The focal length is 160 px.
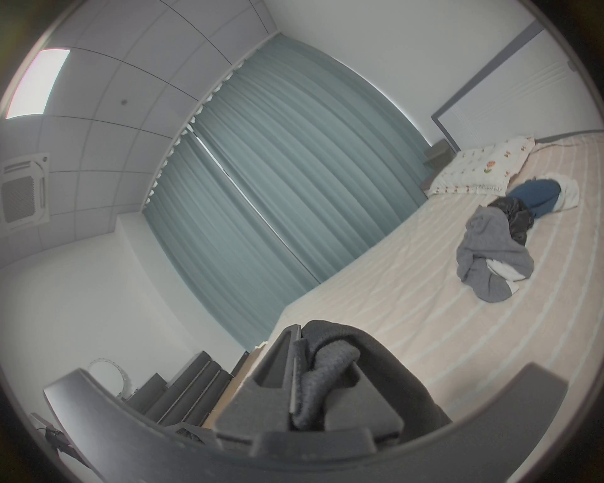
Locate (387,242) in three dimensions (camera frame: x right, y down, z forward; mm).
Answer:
(570, 3, 1001)

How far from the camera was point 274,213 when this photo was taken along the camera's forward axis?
1572mm

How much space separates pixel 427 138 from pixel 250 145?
170.6 centimetres

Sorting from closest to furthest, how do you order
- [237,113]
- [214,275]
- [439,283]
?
[439,283] < [237,113] < [214,275]

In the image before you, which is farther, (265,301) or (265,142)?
(265,301)

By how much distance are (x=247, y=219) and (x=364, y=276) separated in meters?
1.274

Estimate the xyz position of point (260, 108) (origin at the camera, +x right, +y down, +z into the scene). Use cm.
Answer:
(-42.2, -138.7, 135.9)

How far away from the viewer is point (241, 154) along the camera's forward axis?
1503 millimetres

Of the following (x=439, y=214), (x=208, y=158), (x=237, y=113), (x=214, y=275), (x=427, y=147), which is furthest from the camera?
(x=214, y=275)

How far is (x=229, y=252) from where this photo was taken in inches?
69.98

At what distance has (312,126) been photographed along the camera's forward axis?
1319 millimetres

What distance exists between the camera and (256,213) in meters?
1.607

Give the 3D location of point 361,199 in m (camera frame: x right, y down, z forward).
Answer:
(0.536, -0.385, 1.380)

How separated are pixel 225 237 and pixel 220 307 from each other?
1.014 meters

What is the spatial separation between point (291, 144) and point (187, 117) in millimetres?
1517

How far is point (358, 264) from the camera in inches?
42.24

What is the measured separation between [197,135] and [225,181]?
31.50 inches

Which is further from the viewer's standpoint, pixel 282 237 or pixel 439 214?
pixel 282 237

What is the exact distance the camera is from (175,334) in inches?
66.57

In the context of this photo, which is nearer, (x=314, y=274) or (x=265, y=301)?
(x=314, y=274)

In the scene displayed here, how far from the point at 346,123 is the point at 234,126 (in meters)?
1.155

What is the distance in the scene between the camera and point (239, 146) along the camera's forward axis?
4.884ft

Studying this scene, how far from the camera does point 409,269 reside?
0.597m
